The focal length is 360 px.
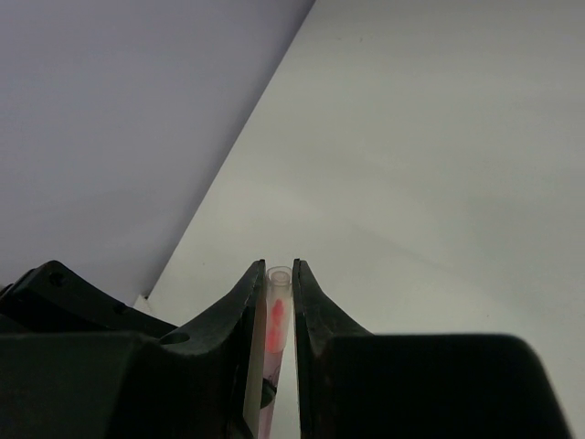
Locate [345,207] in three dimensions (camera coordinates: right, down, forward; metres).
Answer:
(0.060, -0.018, 0.429)

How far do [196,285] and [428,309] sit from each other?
14.70 inches

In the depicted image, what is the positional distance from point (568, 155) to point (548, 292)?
0.374ft

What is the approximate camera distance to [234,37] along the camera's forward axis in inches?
24.16

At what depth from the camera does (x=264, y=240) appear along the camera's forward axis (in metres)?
0.502

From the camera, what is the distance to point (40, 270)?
0.532 ft

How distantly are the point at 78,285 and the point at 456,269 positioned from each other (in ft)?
0.942

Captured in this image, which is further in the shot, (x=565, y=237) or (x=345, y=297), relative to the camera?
(x=345, y=297)

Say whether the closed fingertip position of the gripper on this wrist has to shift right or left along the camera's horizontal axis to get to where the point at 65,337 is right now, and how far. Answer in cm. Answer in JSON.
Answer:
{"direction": "left", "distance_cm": 1.7}

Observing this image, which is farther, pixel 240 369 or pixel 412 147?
pixel 412 147

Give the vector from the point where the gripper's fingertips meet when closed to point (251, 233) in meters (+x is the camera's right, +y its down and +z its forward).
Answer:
(-0.056, -0.002, 0.377)

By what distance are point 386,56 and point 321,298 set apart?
458 mm

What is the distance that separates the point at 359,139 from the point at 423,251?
176 millimetres

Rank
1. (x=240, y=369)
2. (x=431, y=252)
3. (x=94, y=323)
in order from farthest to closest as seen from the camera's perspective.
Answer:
(x=431, y=252), (x=94, y=323), (x=240, y=369)

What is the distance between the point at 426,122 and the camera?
396 mm

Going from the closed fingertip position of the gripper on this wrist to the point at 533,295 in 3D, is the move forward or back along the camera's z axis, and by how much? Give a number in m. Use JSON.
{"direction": "forward", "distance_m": 0.123}

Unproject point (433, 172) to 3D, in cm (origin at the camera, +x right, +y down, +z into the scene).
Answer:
(14.2, -5.1, 36.7)

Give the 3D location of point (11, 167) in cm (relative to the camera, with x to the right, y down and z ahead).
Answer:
(-40.6, -7.8, 51.2)

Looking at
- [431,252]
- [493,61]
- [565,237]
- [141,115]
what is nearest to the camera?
[565,237]

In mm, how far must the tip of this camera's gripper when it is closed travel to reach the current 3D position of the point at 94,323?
90

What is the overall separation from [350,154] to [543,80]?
0.679ft

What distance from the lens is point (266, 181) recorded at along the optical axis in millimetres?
549

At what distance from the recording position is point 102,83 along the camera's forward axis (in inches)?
21.04

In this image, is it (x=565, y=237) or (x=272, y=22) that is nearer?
(x=565, y=237)

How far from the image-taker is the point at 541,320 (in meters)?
0.263

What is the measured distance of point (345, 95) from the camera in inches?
19.73

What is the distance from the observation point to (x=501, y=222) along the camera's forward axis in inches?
12.07
